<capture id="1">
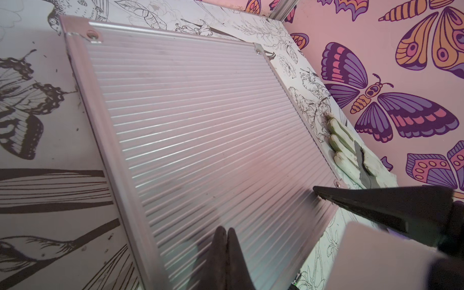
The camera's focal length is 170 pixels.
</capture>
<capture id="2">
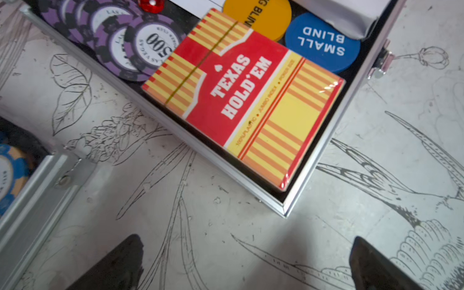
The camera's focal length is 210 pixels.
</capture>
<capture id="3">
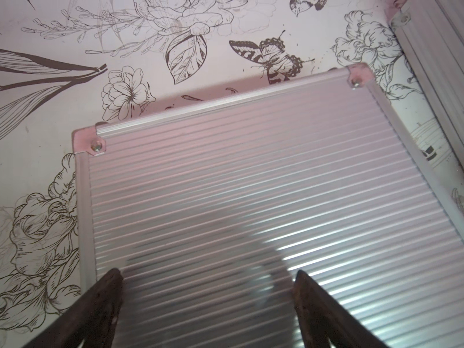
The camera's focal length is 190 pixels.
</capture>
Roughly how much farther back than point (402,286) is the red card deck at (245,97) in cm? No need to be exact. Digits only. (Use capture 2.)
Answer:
5
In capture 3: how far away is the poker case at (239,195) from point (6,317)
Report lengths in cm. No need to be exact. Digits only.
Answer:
20
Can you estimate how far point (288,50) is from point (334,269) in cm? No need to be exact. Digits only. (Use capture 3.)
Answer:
21
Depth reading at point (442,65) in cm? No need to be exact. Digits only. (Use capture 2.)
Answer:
14
